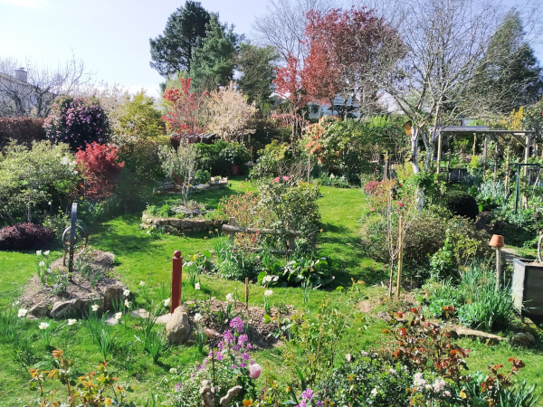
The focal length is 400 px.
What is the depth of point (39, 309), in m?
4.60
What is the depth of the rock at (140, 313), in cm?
479.7
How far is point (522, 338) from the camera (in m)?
4.44
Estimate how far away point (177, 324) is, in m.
4.19
